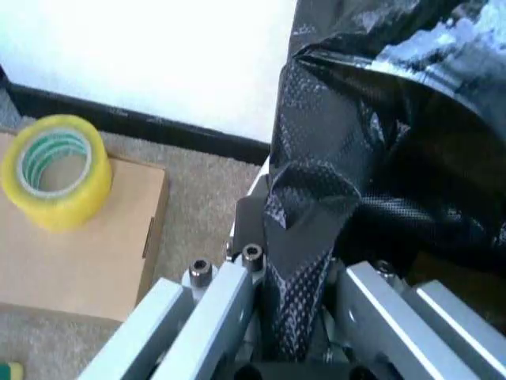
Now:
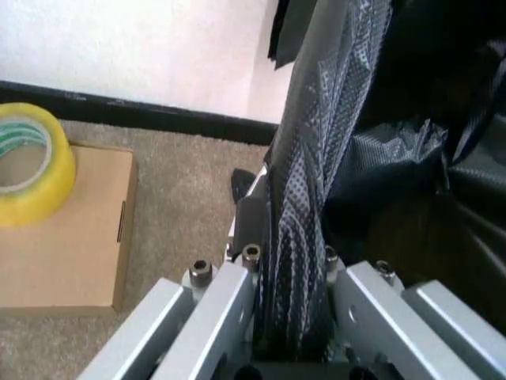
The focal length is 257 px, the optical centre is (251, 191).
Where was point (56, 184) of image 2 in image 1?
[92, 194]
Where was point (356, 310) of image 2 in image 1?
on the gripper
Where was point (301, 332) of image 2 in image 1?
moved
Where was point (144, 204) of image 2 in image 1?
[172, 222]
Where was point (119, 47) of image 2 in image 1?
[160, 68]
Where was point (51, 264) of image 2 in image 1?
[80, 271]
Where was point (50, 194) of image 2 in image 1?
[86, 203]
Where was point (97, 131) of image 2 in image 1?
[135, 145]
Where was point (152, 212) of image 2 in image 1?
[179, 231]
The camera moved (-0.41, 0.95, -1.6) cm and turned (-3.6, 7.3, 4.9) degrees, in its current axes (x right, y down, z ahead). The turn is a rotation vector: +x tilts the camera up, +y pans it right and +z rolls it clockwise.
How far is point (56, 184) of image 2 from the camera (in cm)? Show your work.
Same point in image 1: (92, 194)
Lens distortion: small
Without the rotation = (92, 194) rotated by (3.6, -7.3, -4.9) degrees = (43, 194)
Parallax in x = 43 − 56 = -13 px
Pixels from centre = 43 − 251 = -208 px
Depth = (focal length × move right − pixels from centre × move ahead) ÷ parallax = (257 × (-0.41) − (-208) × (-1.6)) ÷ (-13) = (-105.37 − 332.8) ÷ (-13) = -438.17 ÷ (-13) = 33.7 cm
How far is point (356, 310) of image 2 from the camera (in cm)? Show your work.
Same point in image 1: it moves with the camera, so can't triangulate
Estimated depth ≈ 7.7 cm
